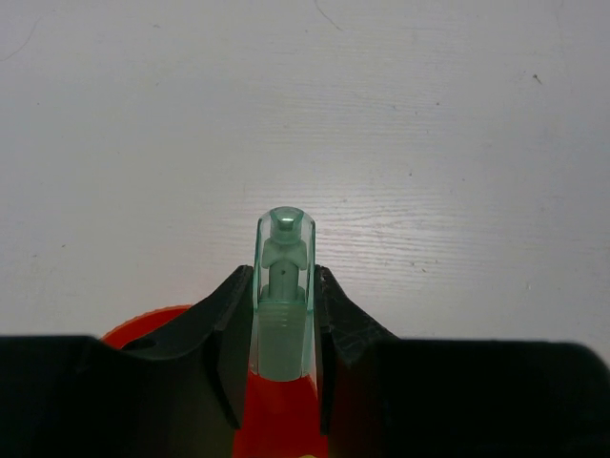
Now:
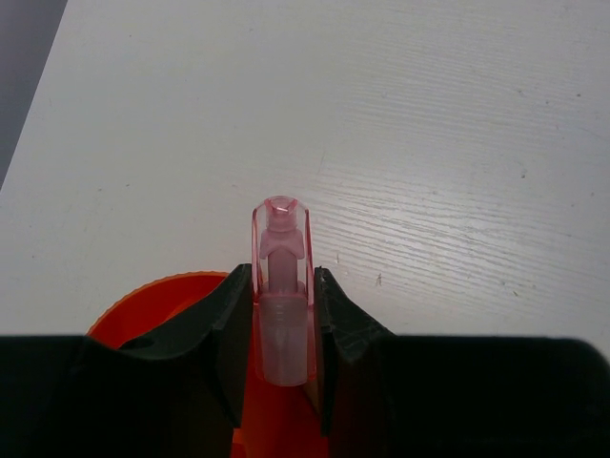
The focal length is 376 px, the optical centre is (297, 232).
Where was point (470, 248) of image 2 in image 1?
[381, 241]
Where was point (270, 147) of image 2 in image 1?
[195, 186]
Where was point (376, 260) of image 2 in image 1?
hidden
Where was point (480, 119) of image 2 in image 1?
[368, 134]
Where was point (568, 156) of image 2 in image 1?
[440, 152]
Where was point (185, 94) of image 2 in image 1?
[106, 151]
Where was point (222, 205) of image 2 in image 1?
[161, 247]
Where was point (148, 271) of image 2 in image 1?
[100, 323]
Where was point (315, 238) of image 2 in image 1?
[251, 259]
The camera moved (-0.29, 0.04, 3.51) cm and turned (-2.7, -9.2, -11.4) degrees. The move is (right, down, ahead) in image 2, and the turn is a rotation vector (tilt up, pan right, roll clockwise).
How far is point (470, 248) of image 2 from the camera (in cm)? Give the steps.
Match in image 1: (381, 241)
Lens distortion: small
Without the rotation = (381, 241) rotated by (2.7, 9.2, 11.4) degrees = (445, 247)
Parallax in x = 445 − 470 = -25 px
Pixels from centre = 445 − 297 = 148 px
Depth = (focal length × move right − pixels from centre × move ahead) ÷ parallax = (376 × (-0.29) − 148 × 3.51) ÷ (-25) = (-109.04 − 519.48) ÷ (-25) = -628.52 ÷ (-25) = 25.1 cm
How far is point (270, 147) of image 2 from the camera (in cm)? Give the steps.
Match in image 1: (195, 186)
Lens distortion: small
Without the rotation = (195, 186) rotated by (2.7, 9.2, 11.4) degrees = (269, 156)
Parallax in y = 156 − 147 = 9 px, too small to triangulate
Depth by eye ≈ 28.2 cm
